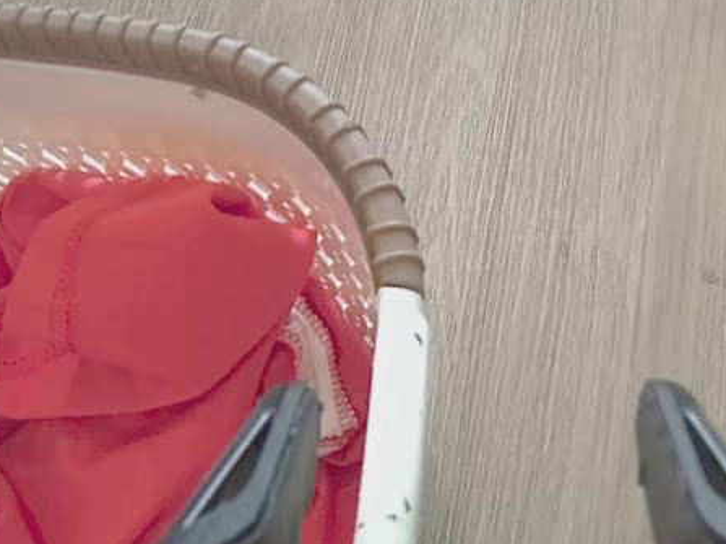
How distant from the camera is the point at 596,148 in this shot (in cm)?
32.3

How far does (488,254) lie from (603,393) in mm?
71

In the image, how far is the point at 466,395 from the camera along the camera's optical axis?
302mm

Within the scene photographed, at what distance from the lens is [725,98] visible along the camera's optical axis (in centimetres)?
31.8

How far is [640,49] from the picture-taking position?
1.091 feet

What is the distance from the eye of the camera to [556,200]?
1.045ft

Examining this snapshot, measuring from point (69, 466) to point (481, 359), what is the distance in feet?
0.496

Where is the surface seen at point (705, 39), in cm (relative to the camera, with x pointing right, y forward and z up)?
(14.7, 32.8, 10.0)

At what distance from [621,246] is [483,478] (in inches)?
4.14

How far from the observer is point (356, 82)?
1.160ft

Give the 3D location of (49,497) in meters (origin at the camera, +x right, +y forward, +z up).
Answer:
(-0.079, 0.215, -0.057)

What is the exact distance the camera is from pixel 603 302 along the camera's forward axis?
0.991 feet

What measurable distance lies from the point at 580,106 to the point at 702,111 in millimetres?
50

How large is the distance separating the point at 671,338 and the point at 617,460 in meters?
0.051

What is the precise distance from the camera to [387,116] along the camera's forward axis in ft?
1.134

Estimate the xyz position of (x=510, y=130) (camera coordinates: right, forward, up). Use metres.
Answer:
(0.062, 0.333, 0.060)

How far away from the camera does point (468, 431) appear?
0.298m
